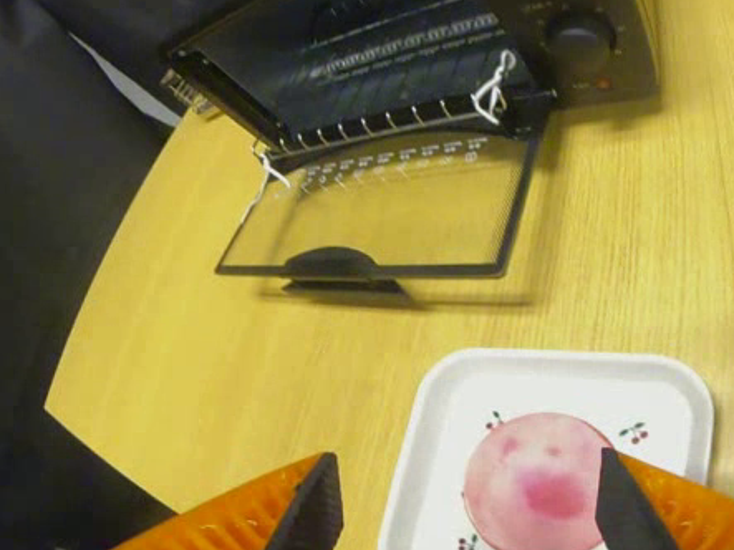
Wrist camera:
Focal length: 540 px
- distance from camera to the food at (534, 486): 0.231 meters
- camera depth of the white tray at (670, 401): 0.217 meters
- camera range to the spot at (380, 516): 0.289 meters
- dist the toaster oven at (464, 10) to the food at (534, 486): 0.413 meters
- estimated 3D distance, the spot at (471, 539) to the white tray at (670, 401): 0.126 meters
- the spot at (105, 229) depth from viewpoint: 1.097 meters
- the toaster oven at (464, 10) z distance from camera: 0.406 meters
- distance from camera to the spot at (552, 70): 0.289 meters
